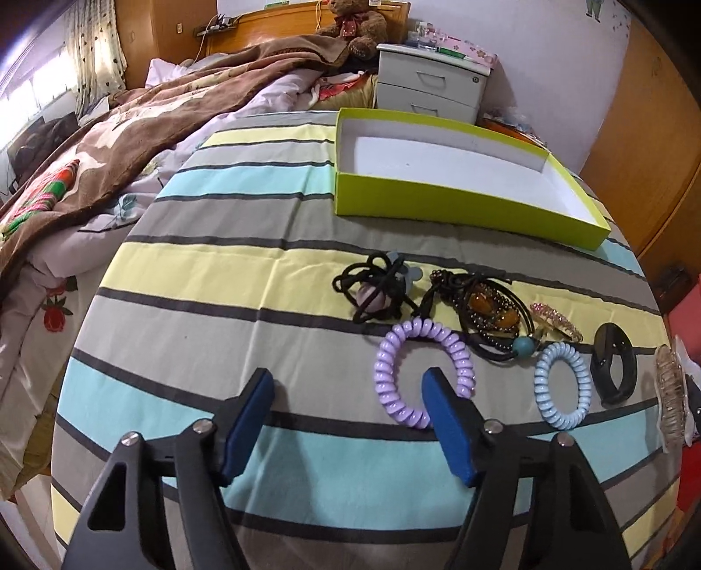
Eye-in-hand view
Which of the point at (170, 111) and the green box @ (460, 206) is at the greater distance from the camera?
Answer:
The farther one is the point at (170, 111).
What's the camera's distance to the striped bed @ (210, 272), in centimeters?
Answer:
The depth is 15.4 centimeters.
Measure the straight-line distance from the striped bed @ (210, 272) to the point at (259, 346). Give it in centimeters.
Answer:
About 6.3 centimeters, straight-line.
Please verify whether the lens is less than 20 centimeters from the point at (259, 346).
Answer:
yes
